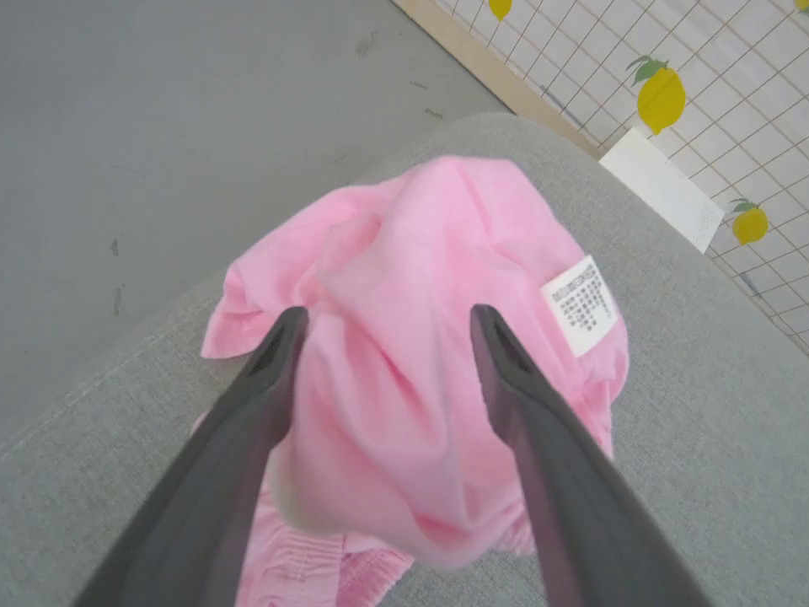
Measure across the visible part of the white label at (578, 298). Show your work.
True span ≈ 2.4 cm
Opposite edges: (565, 272), (600, 341)
Span in pixels = √((600 - 565)² + (341 - 272)²) = 77 px
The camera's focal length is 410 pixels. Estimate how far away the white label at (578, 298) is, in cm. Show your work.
Distance = focal length · true span / span in pixels = 410 · 2.4 / 77 = 12.8 cm
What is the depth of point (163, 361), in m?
0.19
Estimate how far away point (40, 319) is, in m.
0.50
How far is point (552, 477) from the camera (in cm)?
6.4
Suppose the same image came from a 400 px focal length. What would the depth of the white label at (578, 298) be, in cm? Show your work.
Distance = focal length · true span / span in pixels = 400 · 2.4 / 77 = 12.5 cm
